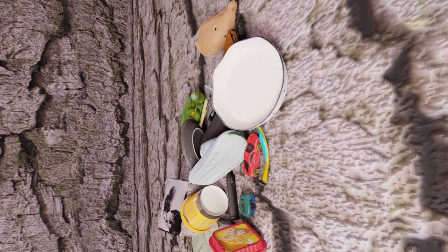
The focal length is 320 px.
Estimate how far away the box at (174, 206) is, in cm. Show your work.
Opposite edges: (179, 179), (179, 236)
True span across the view ≈ 19.7 cm
Span in pixels = 236 − 179 = 57 px
Depth = focal length × true span ÷ span in pixels = 320 × 19.7 ÷ 57 = 110.6 cm
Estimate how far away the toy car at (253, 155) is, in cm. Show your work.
Opposite edges: (254, 133), (250, 177)
True span across the view ≈ 10.6 cm
Span in pixels = √((254 − 250)² + (177 − 133)²) = 44 px
Depth = focal length × true span ÷ span in pixels = 320 × 10.6 ÷ 44 = 77.1 cm
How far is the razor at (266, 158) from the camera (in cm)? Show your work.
Opposite edges: (262, 128), (263, 185)
True span across the view ≈ 12.9 cm
Span in pixels = √((263 − 262)² + (185 − 128)²) = 57 px
Depth = focal length × true span ÷ span in pixels = 320 × 12.9 ÷ 57 = 72.4 cm
